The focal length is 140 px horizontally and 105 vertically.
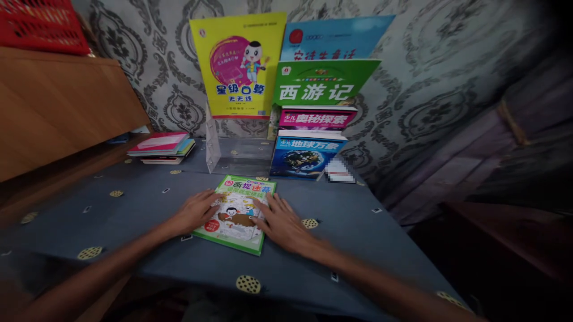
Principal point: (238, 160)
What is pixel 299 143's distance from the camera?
33.9 cm

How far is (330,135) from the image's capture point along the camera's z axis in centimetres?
32.7

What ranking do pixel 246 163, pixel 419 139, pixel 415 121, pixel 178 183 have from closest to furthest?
pixel 178 183
pixel 246 163
pixel 415 121
pixel 419 139

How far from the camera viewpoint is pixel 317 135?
33.3 centimetres

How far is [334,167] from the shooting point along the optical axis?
1.708ft

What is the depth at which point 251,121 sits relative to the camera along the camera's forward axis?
0.67m

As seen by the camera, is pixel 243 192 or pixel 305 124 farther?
pixel 243 192

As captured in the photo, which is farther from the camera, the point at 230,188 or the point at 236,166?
the point at 236,166

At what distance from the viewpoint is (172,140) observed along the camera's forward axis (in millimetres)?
585

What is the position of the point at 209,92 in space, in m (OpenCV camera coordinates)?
(-0.080, -0.246, 0.384)

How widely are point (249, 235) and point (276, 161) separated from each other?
247mm

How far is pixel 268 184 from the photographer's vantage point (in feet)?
1.41

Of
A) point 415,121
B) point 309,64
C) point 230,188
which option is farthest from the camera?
point 415,121

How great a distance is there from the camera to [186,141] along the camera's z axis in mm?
635

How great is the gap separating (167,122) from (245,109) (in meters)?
0.54

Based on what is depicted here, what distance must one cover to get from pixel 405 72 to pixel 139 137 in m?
1.10

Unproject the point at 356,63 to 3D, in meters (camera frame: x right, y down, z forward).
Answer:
(0.207, -0.227, 0.249)

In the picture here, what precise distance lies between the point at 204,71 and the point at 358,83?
0.33 m

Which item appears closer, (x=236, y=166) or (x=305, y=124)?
(x=305, y=124)

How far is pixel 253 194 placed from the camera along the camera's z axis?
39.8 cm

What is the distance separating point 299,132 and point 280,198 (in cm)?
23.2

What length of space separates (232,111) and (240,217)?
38.7cm

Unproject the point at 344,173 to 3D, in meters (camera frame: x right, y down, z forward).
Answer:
(0.348, 0.055, 0.467)
